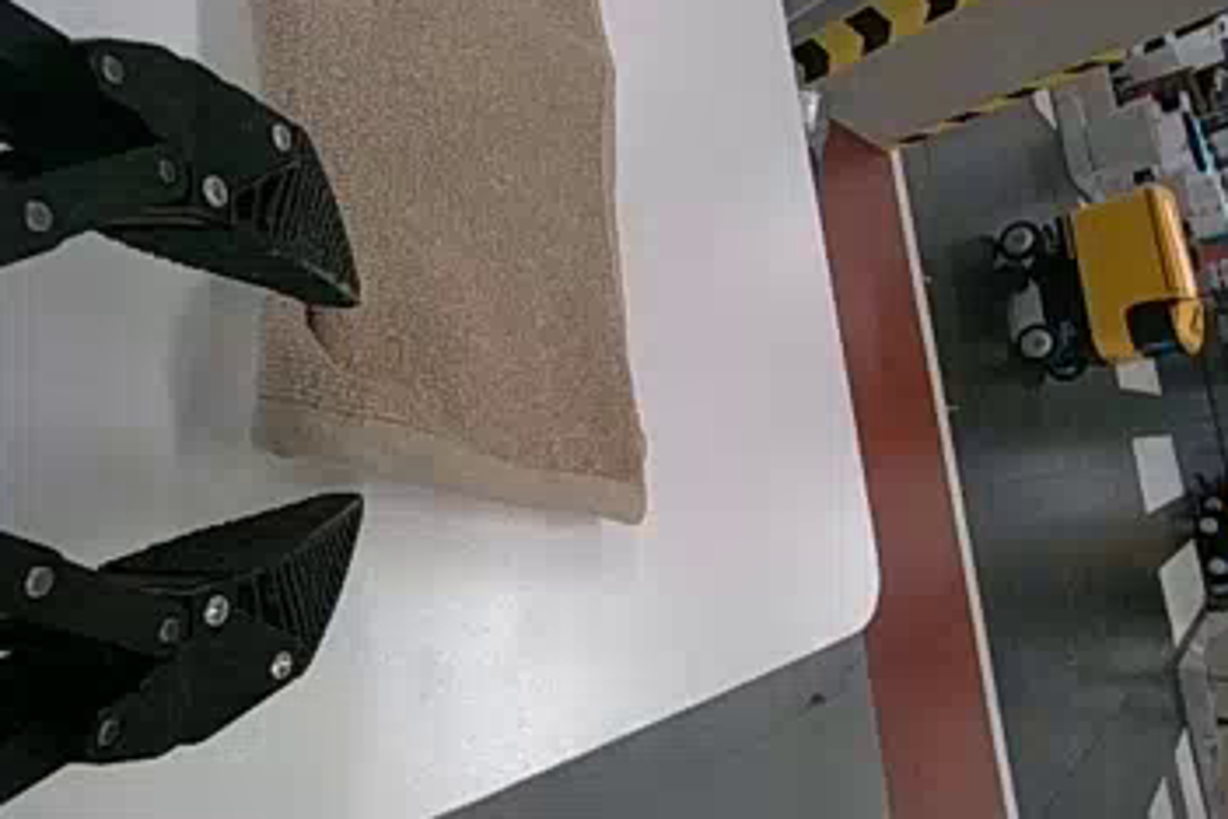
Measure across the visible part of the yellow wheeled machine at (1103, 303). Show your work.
Real size ≈ 73.9 cm
Endpoints: (1085, 208), (1115, 363)
Size in pixels = sqrt((1115 - 1085)^2 + (363 - 208)^2) = 158 px
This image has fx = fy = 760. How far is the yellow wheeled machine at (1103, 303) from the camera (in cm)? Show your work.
Distance from the camera = focal length * real size / size in pixels = 760 * 73.9 / 158 = 355.5 cm
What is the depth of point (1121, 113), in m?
5.73
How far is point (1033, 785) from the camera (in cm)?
291.6
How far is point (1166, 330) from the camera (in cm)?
330.4
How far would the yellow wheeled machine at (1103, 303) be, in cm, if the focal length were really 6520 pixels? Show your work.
Distance from the camera = focal length * real size / size in pixels = 6520 * 73.9 / 158 = 3049.5 cm
